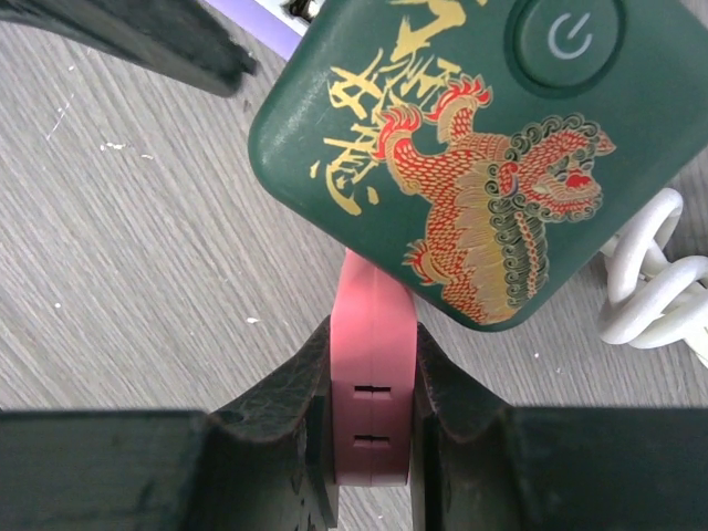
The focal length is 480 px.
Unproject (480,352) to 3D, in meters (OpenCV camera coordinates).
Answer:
(0.050, 0.034, 0.186)

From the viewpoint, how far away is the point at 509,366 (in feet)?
0.613

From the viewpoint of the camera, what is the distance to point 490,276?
0.076 metres

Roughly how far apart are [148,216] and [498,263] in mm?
142

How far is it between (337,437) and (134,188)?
123 millimetres

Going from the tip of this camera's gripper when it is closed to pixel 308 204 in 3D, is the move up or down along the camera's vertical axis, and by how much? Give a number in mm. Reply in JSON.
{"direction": "up", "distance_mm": 29}

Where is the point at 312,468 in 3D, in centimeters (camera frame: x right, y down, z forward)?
(-0.6, 2.9, 6.8)

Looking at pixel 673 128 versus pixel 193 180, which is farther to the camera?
pixel 193 180

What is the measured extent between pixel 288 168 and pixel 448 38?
1.13 inches

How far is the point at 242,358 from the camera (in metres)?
0.198

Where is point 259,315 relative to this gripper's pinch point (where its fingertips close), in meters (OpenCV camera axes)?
(-0.043, 0.000, 0.040)

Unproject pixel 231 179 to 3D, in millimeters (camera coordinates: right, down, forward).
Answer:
(-42, -30, 169)

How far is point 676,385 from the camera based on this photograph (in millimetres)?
183

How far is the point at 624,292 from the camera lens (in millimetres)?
142

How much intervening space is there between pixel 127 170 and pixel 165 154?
16 millimetres

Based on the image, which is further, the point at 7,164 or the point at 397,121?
the point at 7,164

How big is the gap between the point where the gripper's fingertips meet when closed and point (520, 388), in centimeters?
8.0

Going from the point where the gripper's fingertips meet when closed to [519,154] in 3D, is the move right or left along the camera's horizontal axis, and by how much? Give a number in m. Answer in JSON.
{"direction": "right", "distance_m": 0.017}

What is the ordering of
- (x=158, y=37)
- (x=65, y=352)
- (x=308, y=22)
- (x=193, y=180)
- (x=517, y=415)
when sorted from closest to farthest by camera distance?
(x=517, y=415)
(x=158, y=37)
(x=308, y=22)
(x=193, y=180)
(x=65, y=352)

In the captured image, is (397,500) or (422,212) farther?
(397,500)

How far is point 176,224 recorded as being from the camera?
178mm

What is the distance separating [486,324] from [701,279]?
0.107m

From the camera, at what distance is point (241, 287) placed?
7.29 inches

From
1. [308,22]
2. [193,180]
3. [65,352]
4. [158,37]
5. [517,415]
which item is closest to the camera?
[517,415]

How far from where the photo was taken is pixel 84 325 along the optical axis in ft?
0.653

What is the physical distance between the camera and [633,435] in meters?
0.031

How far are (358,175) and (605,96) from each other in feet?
0.117
